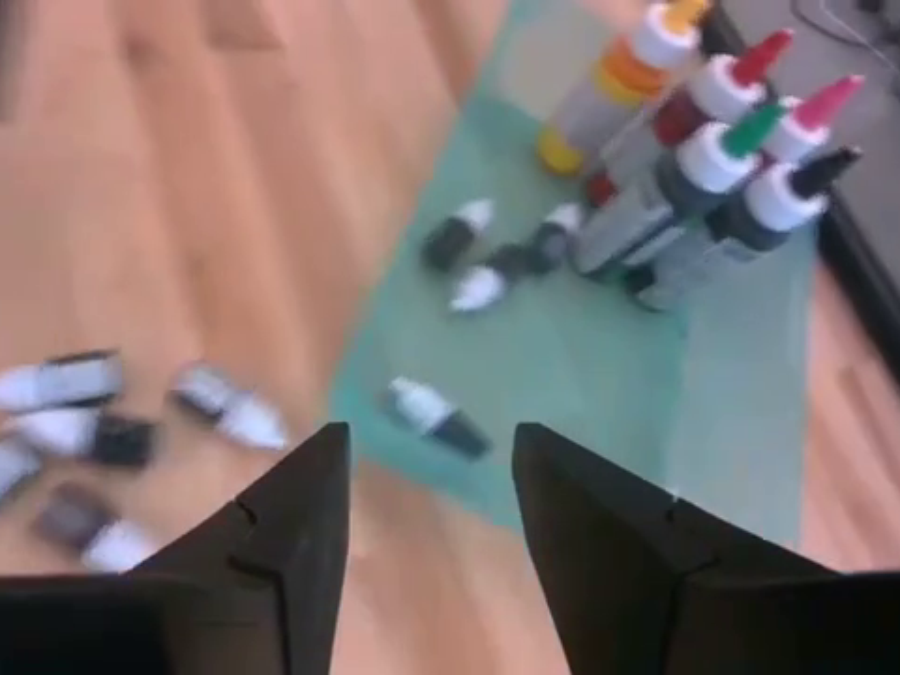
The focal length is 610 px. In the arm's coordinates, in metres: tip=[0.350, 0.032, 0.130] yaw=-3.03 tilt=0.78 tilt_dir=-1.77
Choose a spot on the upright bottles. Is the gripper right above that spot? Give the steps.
Upright bottles: pixel (704, 160)
Where the gripper would land: (291, 517)
Offset right in the image ≈ 0.152 m
Offset up in the image ≈ 0.141 m
Image right, in the arm's axes = (cos(yaw), sin(yaw)) = (cos(-3.03), sin(-3.03)) = (-0.994, -0.111)
Image up, in the arm's axes = (-sin(yaw), cos(yaw)) = (0.111, -0.994)
Move = offset right × image right + offset up × image up = 0.152 × (-0.994, -0.111) + 0.141 × (0.111, -0.994) = (-0.135, -0.157) m
Target = tip + move = (0.350, 0.032) + (-0.135, -0.157) = (0.215, -0.125) m
Length of the move = √((-0.135)² + (-0.157)²) = 0.207 m
Lined up (within 0.02 m)? 0.207 ≥ 0.02, so no
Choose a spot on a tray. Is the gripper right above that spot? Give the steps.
Tray: pixel (655, 375)
Where the gripper would land: (291, 517)
Offset right in the image ≈ 0.191 m
Offset up in the image ≈ 0.077 m
Image right, in the arm's axes = (cos(yaw), sin(yaw)) = (cos(-3.03), sin(-3.03)) = (-0.994, -0.111)
Image up, in the arm's axes = (-sin(yaw), cos(yaw)) = (0.111, -0.994)
Move = offset right × image right + offset up × image up = 0.191 × (-0.994, -0.111) + 0.077 × (0.111, -0.994) = (-0.181, -0.098) m
Target = tip + move = (0.350, 0.032) + (-0.181, -0.098) = (0.169, -0.066) m
Length of the move = √((-0.181)² + (-0.098)²) = 0.206 m
Lined up (within 0.02 m)? 0.206 ≥ 0.02, so no
